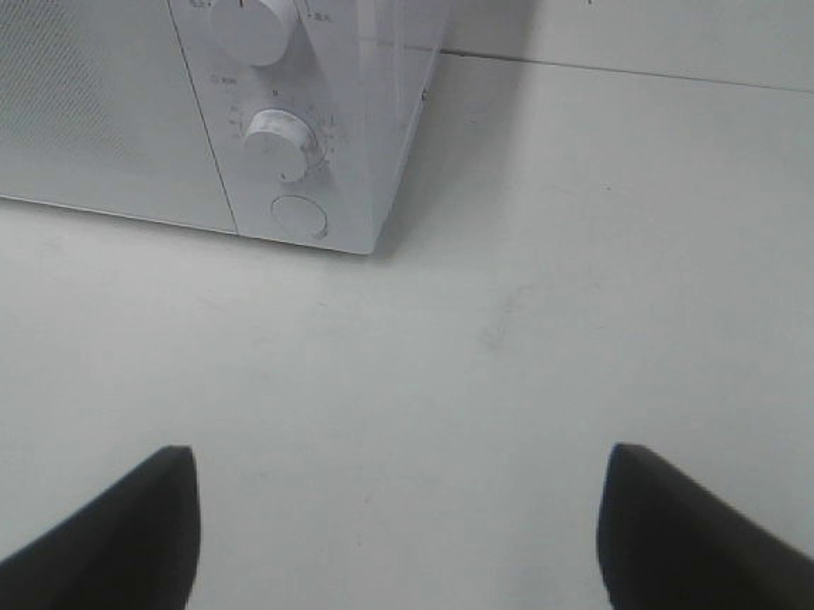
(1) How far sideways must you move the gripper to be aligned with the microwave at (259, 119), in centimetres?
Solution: left by 6.6
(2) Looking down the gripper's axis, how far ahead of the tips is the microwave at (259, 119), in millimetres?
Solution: 284
